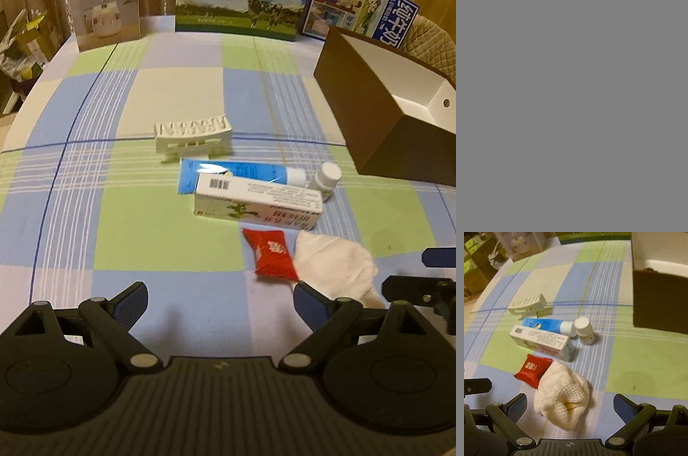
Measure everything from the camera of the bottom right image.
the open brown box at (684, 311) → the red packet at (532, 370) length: 25.4 cm
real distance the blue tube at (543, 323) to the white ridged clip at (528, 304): 5.6 cm
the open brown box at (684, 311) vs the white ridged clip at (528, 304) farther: the white ridged clip
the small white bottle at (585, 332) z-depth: 24.4 cm
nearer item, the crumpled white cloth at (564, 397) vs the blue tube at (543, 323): the crumpled white cloth
